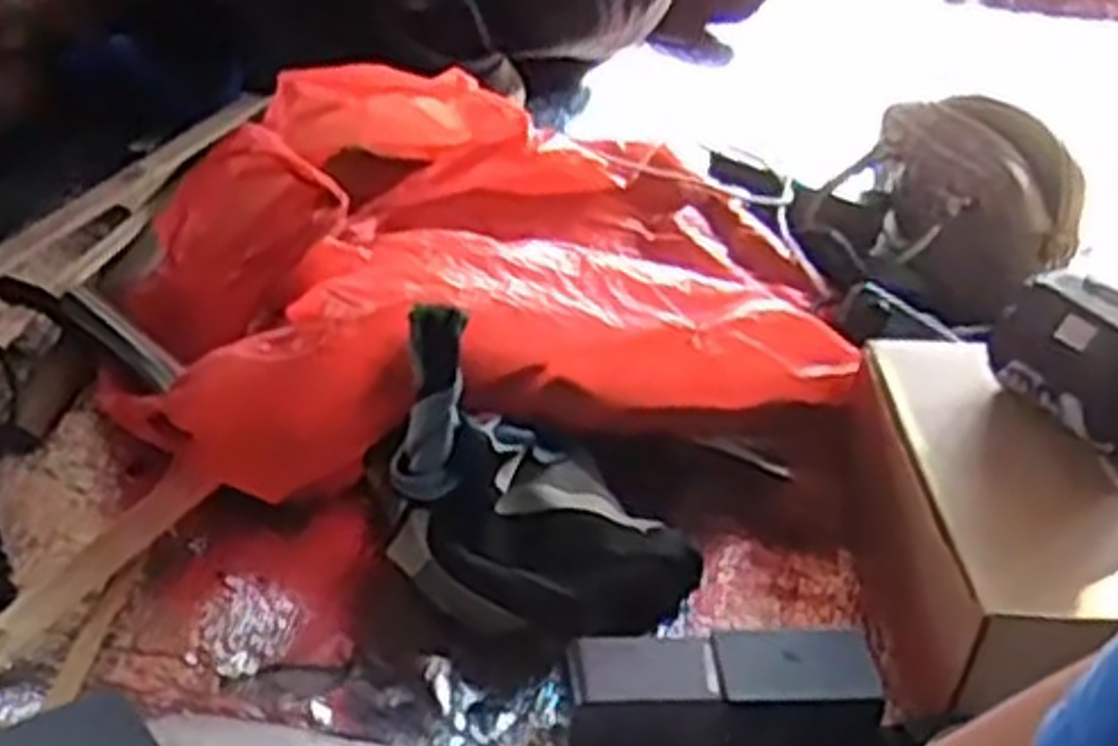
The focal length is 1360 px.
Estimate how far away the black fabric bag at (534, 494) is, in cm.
73.7
